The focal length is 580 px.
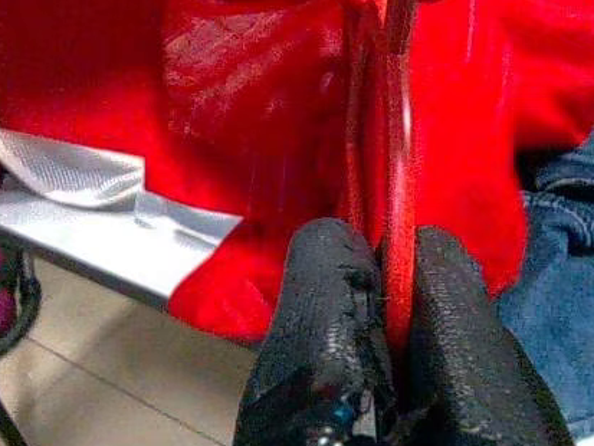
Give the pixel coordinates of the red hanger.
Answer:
(404,131)

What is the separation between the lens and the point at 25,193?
0.40 m

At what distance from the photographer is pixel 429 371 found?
0.202 ft

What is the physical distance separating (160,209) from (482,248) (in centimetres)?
20.1

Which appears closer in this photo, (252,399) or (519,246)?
(252,399)

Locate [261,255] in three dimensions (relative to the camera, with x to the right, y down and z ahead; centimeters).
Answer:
(-1.9, 1.7, 30.5)

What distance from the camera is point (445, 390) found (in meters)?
0.06

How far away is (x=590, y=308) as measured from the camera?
25.3 cm

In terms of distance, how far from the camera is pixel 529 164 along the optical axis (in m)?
0.28

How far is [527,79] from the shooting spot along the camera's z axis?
0.26 m

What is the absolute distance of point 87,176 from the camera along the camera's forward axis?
390 millimetres

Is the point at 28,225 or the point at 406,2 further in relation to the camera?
the point at 28,225

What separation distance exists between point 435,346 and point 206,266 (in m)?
0.25

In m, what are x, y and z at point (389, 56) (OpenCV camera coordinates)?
(0.013, -0.023, 0.079)

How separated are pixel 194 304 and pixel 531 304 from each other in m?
0.16

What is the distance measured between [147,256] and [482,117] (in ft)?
0.65

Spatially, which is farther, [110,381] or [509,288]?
[110,381]

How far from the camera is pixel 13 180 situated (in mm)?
409
